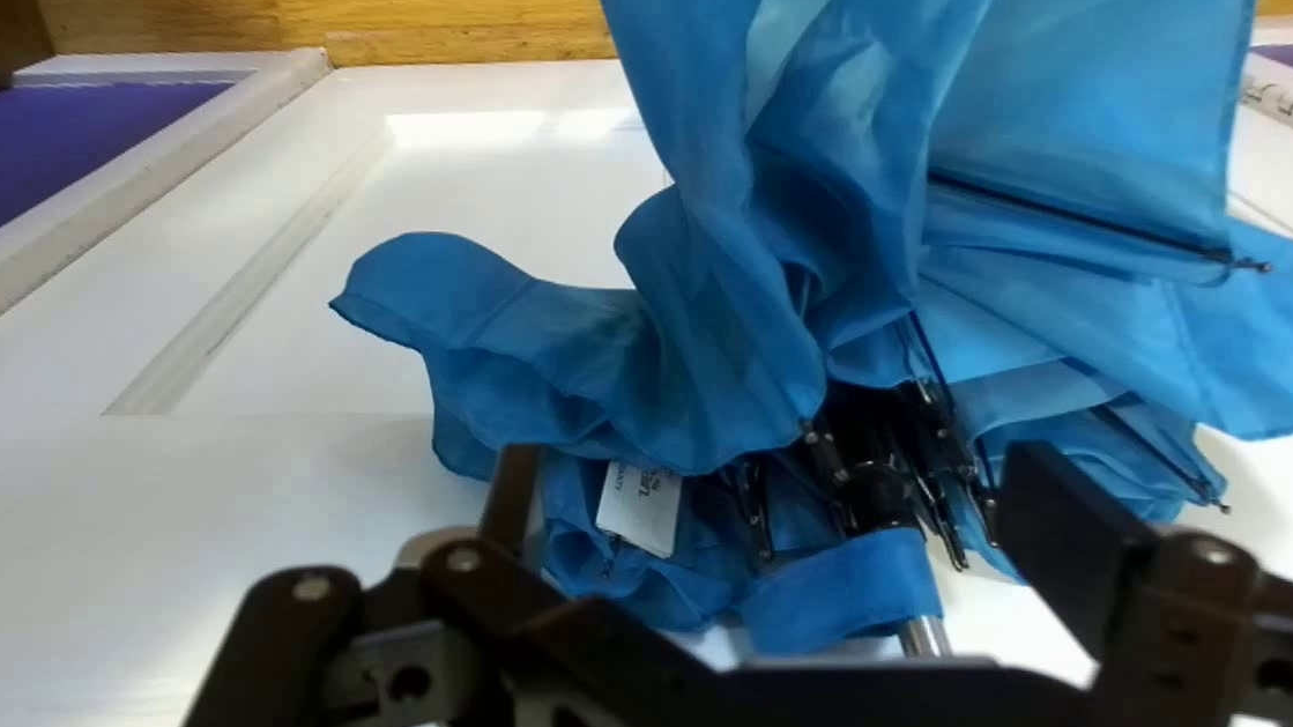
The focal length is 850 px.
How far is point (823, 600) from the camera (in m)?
0.247
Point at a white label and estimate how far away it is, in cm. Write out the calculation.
Location: (639, 507)
Edge pixels: (599, 502), (678, 517)
Apparent size = √((678 - 599)² + (517 - 502)²) = 80 px
Actual size ≈ 2.8 cm
Depth = focal length · actual size / apparent size = 850 · 2.8 / 80 = 29.8 cm
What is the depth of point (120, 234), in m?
0.627
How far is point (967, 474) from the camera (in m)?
0.276
